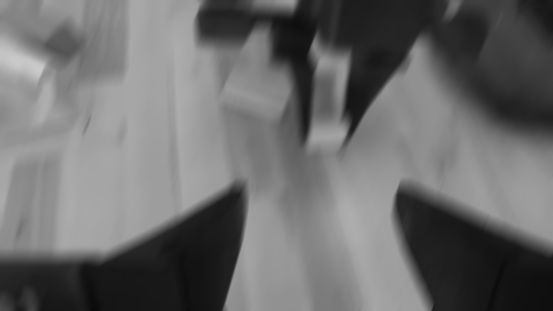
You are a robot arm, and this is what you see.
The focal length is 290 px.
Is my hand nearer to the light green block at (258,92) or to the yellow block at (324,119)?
yellow block

